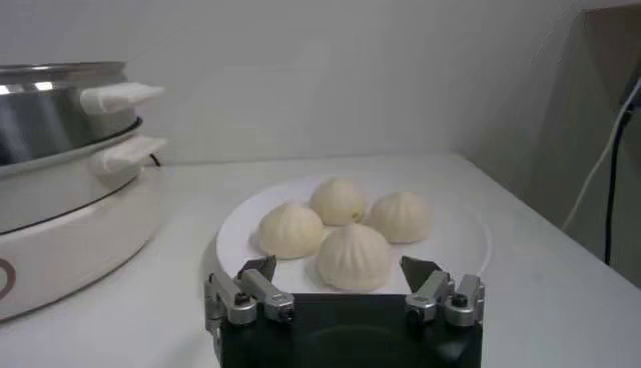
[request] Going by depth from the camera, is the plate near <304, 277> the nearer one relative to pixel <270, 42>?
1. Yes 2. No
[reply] 1
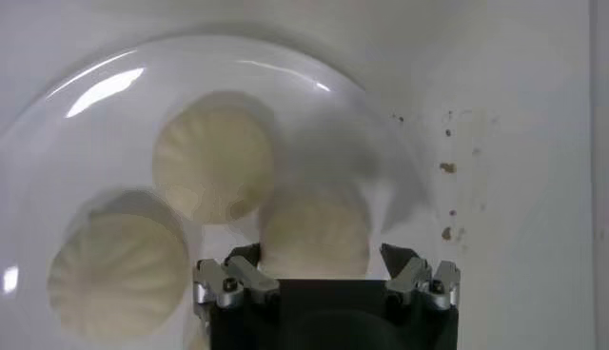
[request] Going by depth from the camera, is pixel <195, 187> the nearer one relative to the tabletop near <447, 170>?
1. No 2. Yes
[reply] 2
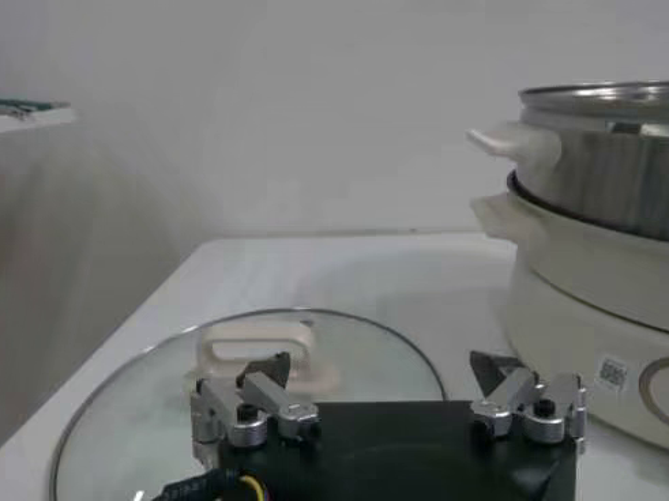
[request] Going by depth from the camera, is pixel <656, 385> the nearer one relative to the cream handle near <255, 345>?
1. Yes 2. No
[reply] 1
